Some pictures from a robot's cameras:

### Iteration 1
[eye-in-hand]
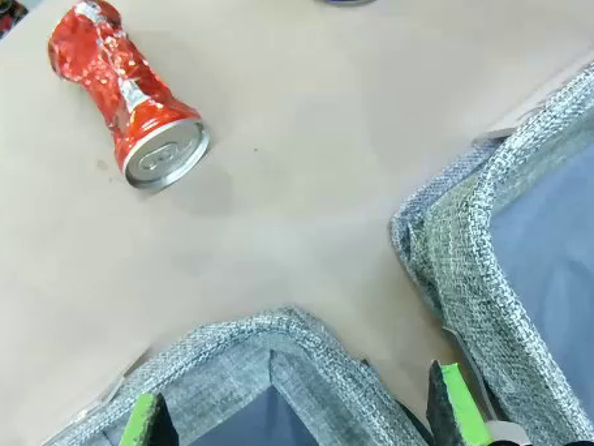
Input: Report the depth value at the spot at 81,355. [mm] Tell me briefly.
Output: Approximately 257 mm.
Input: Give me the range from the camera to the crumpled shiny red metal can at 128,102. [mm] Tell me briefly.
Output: 230 mm from the camera.

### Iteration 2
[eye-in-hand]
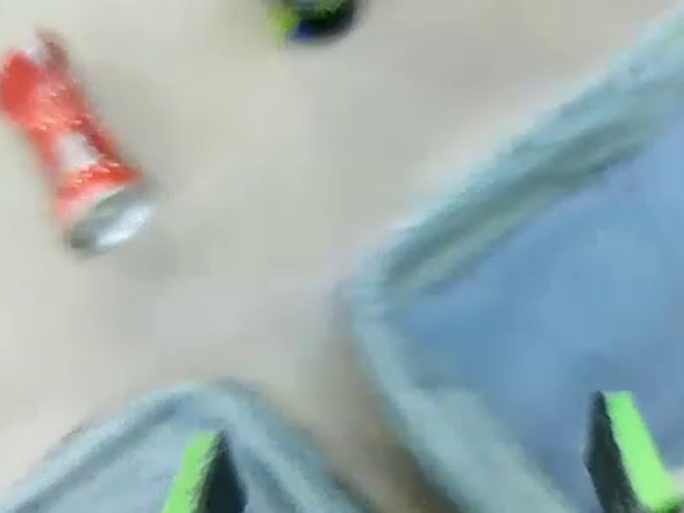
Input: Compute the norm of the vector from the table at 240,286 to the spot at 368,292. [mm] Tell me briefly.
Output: My estimate is 140 mm.
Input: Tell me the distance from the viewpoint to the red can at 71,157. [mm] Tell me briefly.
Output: Its depth is about 302 mm.
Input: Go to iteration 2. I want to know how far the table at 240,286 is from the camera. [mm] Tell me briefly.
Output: Close to 333 mm.
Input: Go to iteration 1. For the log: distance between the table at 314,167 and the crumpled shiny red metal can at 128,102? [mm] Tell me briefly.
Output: It's about 106 mm.

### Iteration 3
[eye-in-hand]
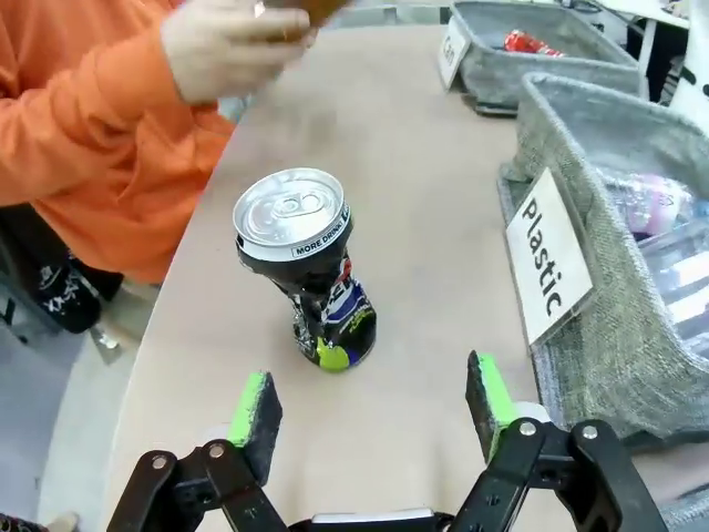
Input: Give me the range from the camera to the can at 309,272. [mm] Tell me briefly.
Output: 182 mm or so.
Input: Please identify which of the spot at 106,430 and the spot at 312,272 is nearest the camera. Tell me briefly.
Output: Looks like the spot at 312,272.
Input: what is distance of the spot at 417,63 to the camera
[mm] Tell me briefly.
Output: 560 mm, roughly.

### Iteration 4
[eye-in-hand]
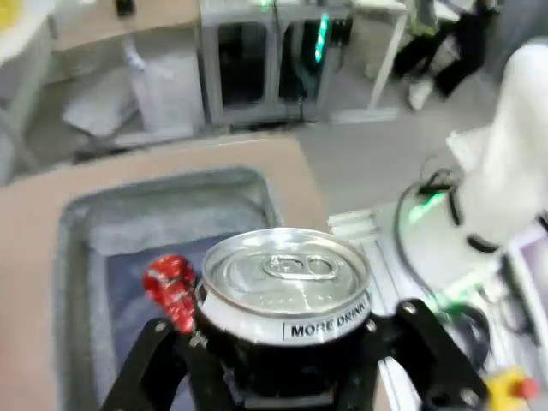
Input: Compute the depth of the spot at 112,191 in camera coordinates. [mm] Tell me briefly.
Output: 287 mm or so.
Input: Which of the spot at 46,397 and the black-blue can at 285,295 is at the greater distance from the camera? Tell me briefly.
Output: The spot at 46,397 is deeper.
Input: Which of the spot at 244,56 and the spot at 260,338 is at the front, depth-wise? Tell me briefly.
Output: The spot at 260,338 is closer.
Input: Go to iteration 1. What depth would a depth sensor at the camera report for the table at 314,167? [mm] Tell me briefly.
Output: Its depth is about 261 mm.
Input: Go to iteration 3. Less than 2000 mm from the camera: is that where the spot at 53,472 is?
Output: Yes.
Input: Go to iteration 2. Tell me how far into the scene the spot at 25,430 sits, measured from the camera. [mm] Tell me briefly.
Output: About 324 mm.
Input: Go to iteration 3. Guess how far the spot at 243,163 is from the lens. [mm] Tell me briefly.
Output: It's 431 mm away.
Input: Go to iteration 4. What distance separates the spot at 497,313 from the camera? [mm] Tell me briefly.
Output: That's 438 mm.
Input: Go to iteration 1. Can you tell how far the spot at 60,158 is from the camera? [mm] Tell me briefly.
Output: The depth is 282 mm.
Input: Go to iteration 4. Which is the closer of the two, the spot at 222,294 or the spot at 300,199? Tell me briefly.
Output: I'd say the spot at 222,294.
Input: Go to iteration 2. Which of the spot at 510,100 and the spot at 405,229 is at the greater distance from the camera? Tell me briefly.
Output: The spot at 510,100 is the farther one.
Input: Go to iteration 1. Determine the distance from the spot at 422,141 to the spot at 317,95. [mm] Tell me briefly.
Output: Somewhere around 65 mm.
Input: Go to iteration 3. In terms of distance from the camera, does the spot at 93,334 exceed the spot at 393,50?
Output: Yes.
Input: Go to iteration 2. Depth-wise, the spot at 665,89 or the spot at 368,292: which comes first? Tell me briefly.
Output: Should be the spot at 368,292.
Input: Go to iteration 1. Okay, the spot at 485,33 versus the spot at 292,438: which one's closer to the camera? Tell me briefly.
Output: The spot at 292,438 is the nearer one.
